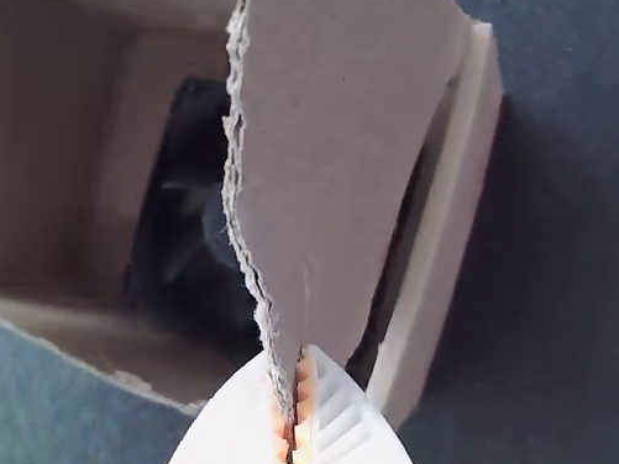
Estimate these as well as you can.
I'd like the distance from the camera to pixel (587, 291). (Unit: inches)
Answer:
Somewhere near 9.2 inches.
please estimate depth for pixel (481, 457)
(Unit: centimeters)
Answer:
The camera is 24.3 centimeters from pixel (481, 457).
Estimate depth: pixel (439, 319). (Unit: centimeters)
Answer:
It's 23.9 centimeters away.
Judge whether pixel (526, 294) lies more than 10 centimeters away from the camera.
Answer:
yes
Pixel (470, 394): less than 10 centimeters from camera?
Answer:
no
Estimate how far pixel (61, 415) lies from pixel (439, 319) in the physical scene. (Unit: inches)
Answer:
Roughly 7.7 inches.
